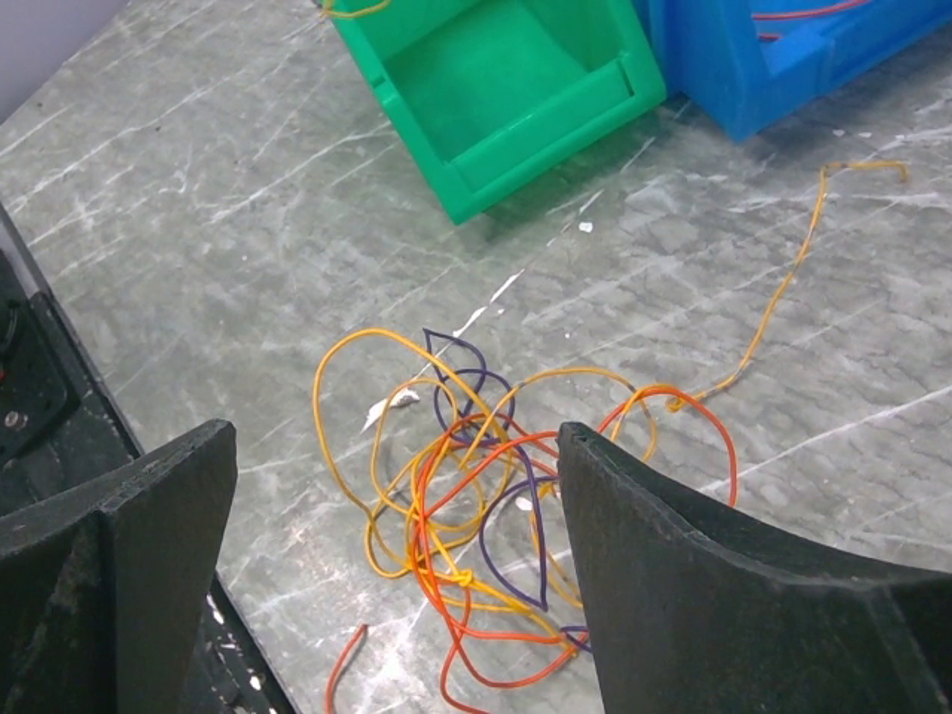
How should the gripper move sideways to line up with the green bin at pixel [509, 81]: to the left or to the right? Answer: right
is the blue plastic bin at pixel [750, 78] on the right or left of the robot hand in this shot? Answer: right
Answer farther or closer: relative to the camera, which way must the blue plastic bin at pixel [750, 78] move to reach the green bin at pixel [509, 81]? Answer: farther
